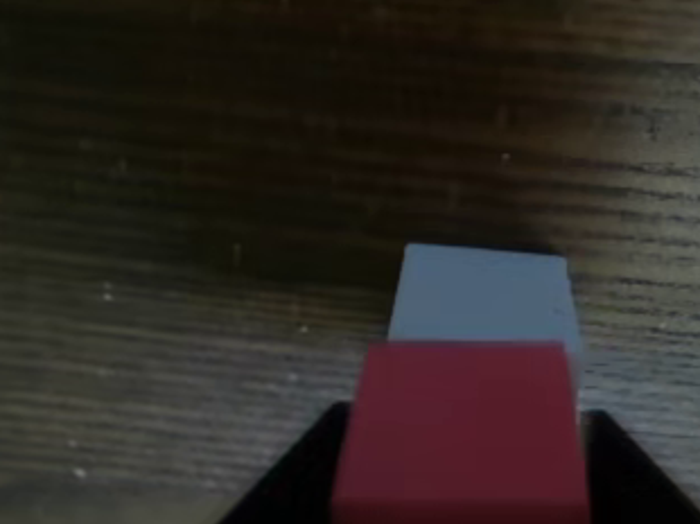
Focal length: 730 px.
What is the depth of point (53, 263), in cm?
12.1
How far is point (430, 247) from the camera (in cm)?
11.7
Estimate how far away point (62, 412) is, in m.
0.13
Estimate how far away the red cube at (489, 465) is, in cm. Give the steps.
Actual size ≈ 2.5 cm
Edges: (339, 465), (583, 465)
Size in pixels = 583 − 339 = 244 px
Depth = focal length × actual size / size in pixels = 730 × 2.5 / 244 = 7.5 cm
